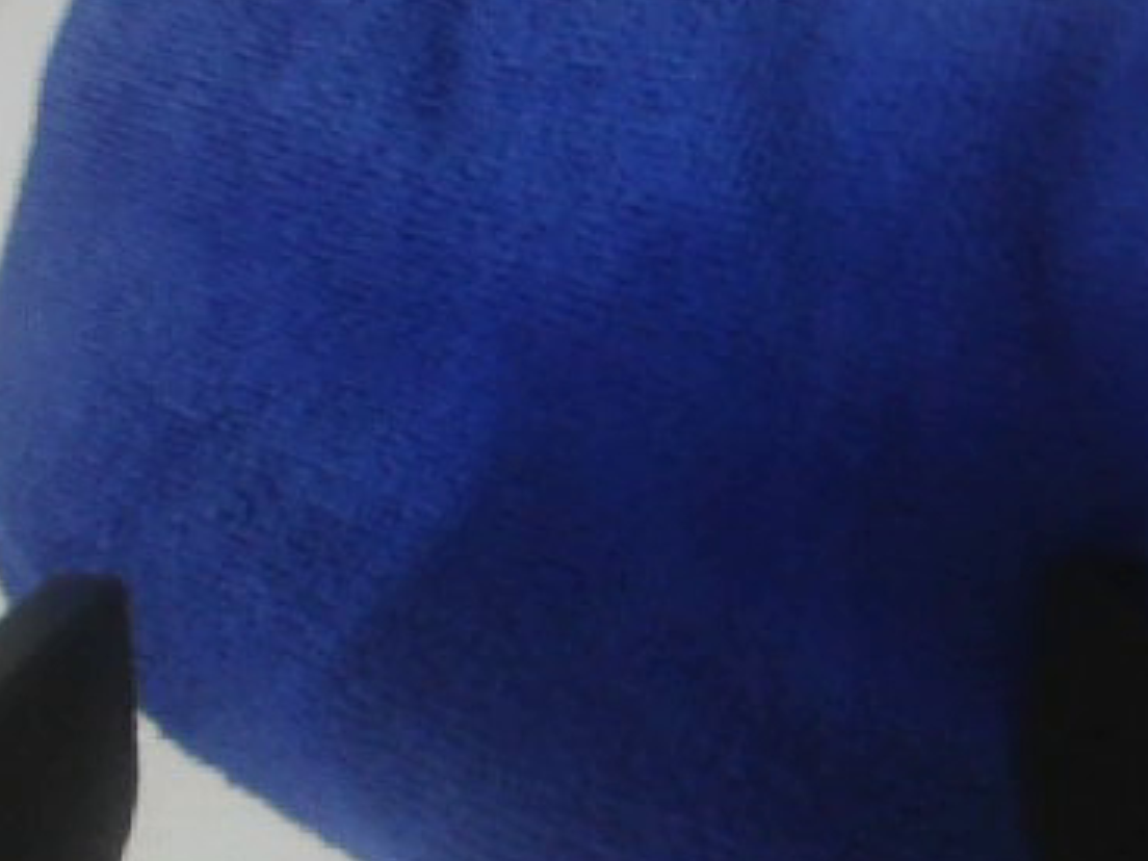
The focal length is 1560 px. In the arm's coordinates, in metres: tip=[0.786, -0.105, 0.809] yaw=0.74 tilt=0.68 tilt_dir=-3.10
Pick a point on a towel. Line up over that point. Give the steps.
Towel: pixel (759, 394)
Where the gripper would land: (658, 653)
Error right in the picture ≈ 0.009 m
Error up in the picture ≈ 0.022 m
Picture right, in the arm's axes = (cos(yaw), sin(yaw)) = (cos(0.74), sin(0.74)) = (0.738, 0.674)
Picture up, in the arm's axes = (-sin(yaw), cos(yaw)) = (-0.674, 0.738)
Move = error right × picture right + error up × picture up = 0.009 × (0.738, 0.674) + 0.022 × (-0.674, 0.738) = (-0.008, 0.022) m
Goal = tip + move = (0.786, -0.105) + (-0.008, 0.022) = (0.778, -0.083) m
Length of the move = √((-0.008)² + 0.022²) = 0.023 m
Lined up before moving (within 0.02 m)? 0.023 ≥ 0.02, so no
